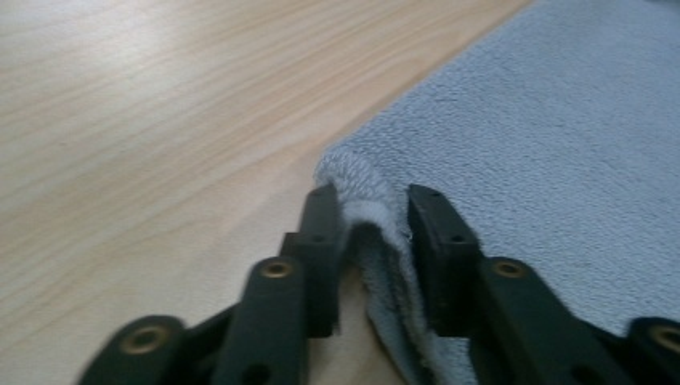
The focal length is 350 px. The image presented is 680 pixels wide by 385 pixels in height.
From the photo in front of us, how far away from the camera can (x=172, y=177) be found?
117 mm

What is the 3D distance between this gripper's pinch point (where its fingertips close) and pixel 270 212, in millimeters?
34

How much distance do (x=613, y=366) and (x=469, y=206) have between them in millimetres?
68

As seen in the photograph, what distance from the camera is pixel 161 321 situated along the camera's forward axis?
0.06m

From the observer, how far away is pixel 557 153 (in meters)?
0.14

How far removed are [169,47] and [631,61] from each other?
9.56 inches

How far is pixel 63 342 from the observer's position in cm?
8.9

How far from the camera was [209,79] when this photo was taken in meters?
0.14

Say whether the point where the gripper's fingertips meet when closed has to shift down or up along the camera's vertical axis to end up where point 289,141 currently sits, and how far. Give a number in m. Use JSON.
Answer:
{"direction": "up", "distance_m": 0.027}

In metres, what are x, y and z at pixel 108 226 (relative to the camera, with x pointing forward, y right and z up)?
(0.105, -0.070, -0.010)

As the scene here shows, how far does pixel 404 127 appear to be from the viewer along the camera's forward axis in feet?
0.43

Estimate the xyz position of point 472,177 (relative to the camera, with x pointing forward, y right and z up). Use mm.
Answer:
(122, 46, 5)

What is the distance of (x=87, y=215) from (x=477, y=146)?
0.444 feet

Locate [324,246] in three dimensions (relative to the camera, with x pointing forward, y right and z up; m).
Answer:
(0.072, -0.003, -0.011)

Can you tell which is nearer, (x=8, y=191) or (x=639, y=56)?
(x=8, y=191)

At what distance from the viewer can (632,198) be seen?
0.442ft

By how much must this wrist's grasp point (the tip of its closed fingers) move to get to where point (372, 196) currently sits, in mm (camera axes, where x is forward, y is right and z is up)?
(-15, 0, 6)

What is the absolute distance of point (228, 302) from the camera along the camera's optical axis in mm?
102

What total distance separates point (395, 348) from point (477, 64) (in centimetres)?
14.2

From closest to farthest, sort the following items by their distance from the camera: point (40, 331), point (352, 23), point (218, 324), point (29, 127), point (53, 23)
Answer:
point (218, 324)
point (40, 331)
point (29, 127)
point (53, 23)
point (352, 23)

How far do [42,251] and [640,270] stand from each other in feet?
0.59

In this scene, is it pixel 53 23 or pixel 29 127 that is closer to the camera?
pixel 29 127

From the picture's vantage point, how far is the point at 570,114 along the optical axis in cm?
16.4

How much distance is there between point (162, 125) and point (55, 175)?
0.04m

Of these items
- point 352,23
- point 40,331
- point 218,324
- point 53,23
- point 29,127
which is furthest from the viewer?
point 352,23

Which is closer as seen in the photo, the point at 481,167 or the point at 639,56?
the point at 481,167

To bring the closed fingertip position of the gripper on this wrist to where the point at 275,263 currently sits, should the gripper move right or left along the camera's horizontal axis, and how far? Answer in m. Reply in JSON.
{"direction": "left", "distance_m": 0.023}
